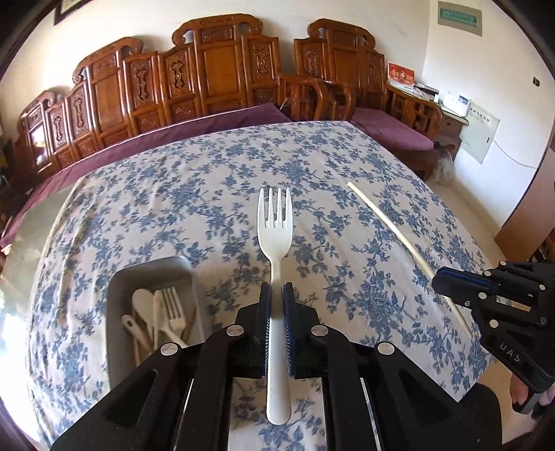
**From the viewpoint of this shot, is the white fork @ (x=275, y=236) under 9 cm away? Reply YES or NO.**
NO

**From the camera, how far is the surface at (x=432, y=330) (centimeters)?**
I'd say 21.6 cm.

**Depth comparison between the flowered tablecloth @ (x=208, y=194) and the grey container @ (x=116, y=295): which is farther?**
Farther: the flowered tablecloth

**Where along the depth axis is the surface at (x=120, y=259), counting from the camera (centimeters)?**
That's 28.6 cm.

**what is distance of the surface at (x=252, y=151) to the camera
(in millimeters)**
About 497 mm from the camera.

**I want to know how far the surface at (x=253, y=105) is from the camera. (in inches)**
It's about 42.6 in away.

